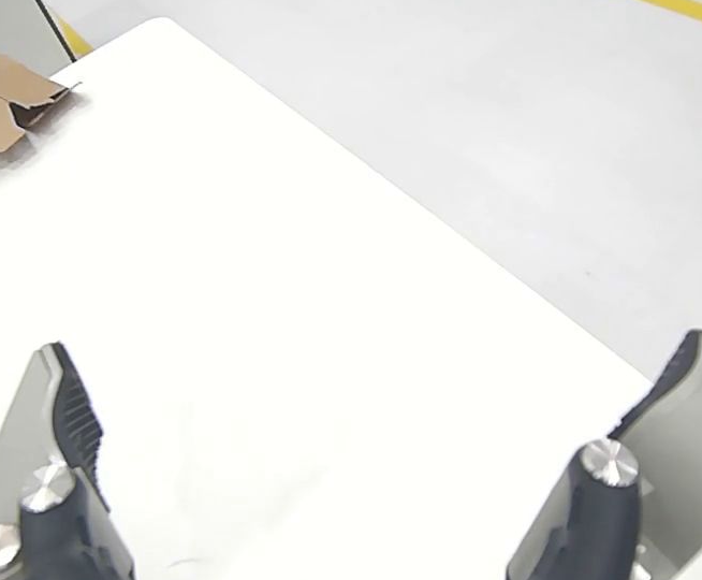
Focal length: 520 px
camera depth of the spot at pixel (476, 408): 328 millimetres.
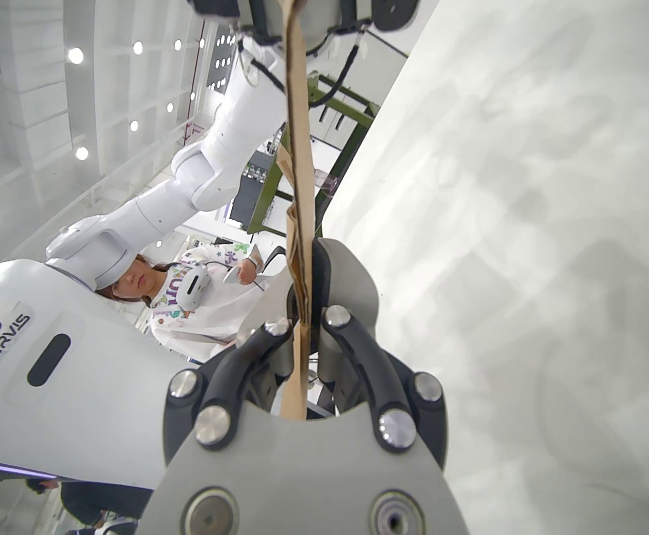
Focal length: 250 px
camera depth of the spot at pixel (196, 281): 841 millimetres.
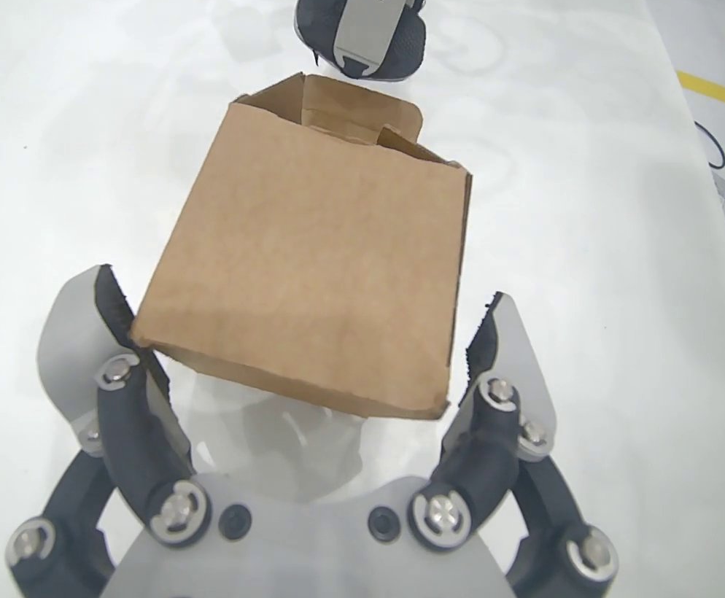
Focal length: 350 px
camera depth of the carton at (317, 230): 97 millimetres.
